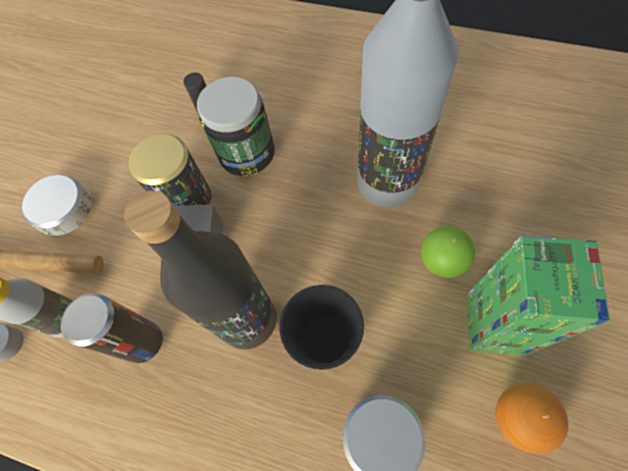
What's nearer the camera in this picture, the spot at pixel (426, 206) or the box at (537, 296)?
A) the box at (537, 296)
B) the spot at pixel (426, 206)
A) the box at (537, 296)
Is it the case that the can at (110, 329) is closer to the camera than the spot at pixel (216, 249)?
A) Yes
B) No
B) No
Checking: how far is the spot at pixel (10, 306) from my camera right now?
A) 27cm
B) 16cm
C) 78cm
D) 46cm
D) 46cm
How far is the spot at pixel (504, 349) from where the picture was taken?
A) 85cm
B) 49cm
B) 49cm
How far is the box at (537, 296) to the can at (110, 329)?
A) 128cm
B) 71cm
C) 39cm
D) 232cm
C) 39cm
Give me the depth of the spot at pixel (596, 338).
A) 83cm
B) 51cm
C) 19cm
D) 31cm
B) 51cm
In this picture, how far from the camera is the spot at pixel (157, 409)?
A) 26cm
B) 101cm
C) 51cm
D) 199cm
C) 51cm
